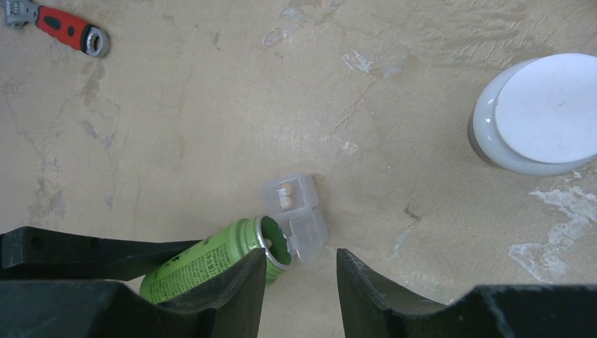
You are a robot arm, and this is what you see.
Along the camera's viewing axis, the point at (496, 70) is 18.7 centimeters out.
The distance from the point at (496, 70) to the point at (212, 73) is 22.8 centimeters.
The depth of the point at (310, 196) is 22.9 centimeters.
